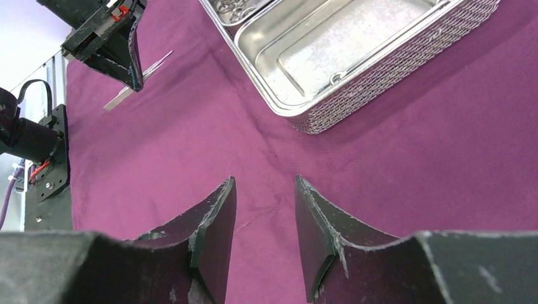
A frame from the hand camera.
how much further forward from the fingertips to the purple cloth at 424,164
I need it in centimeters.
6.6 cm or so.
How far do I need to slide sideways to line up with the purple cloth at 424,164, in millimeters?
I'd say 143 mm right.
